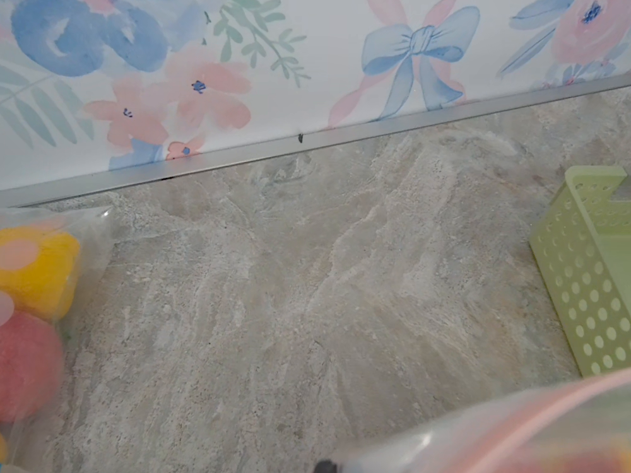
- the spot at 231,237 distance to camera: 38.3 centimeters
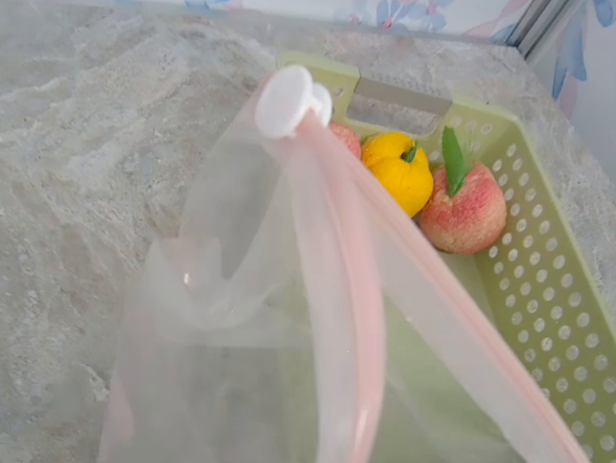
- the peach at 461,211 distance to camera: 42.4 centimeters
